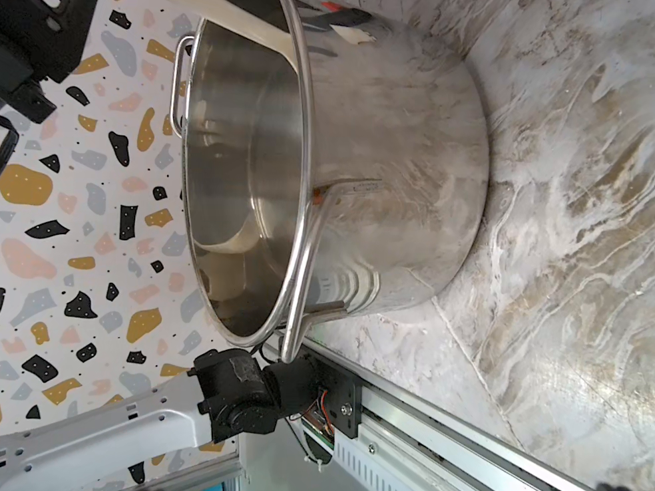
1. How far back from the lens is the spot at (608,375), in inches? Leave out the unit.
10.5
2. Give the depth of the spot at (517,125) relative to the camera. Report lengths in inches. Leave out the unit.
12.5
3. Let me check the distance from the spot at (517,125) to the spot at (541,276). Report lengths in inches. Leave out the unit.
4.2
4. depth of the spot at (205,249)
Report lengths in inches. Leave out the unit.
17.9
5. From the camera's point of view, is the spot at (541,276) more than 30in away? (yes/no)
No
6. The spot at (90,426) and the spot at (645,350): which of them is farther from the lens?
spot at (90,426)
7. Has the spot at (627,235) got more than 5in of space between it and the camera? (yes/no)
Yes
